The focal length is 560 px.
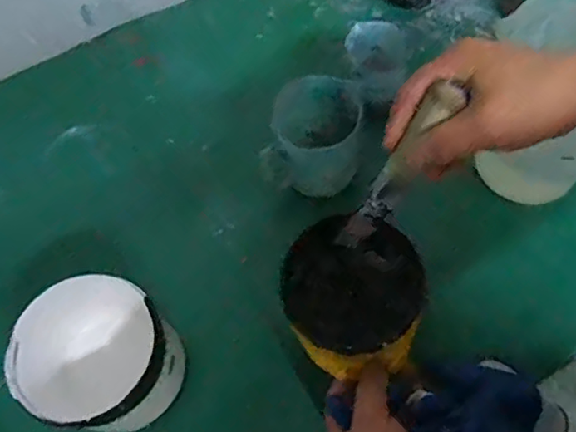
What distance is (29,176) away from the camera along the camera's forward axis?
27.59 inches

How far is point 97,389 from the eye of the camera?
557 millimetres

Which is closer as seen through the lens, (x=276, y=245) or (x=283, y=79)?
(x=276, y=245)

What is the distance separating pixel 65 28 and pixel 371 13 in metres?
0.431

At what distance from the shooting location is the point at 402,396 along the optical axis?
463 mm

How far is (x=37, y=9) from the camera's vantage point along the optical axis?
79.0cm

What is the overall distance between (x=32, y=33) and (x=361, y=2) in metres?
0.460

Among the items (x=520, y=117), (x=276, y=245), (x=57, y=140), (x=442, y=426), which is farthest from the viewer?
(x=57, y=140)

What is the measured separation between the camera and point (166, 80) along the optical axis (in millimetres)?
749

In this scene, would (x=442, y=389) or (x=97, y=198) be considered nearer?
(x=442, y=389)

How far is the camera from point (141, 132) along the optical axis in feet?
2.370

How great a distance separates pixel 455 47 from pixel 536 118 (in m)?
0.070

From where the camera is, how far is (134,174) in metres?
0.699

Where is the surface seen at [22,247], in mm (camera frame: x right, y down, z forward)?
(-296, 36, 656)

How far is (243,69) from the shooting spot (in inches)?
29.35

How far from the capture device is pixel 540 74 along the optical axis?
0.343 meters

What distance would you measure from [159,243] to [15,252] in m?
0.157

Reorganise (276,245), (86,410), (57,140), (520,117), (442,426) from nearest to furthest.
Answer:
(520,117) → (442,426) → (86,410) → (276,245) → (57,140)

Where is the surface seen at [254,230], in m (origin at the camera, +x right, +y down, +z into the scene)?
(-0.036, 0.017, 0.650)

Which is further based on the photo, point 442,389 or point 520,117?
point 442,389

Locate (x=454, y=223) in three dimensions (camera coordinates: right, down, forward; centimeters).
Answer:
(18.4, 0.9, 60.9)

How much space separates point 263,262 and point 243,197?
80mm
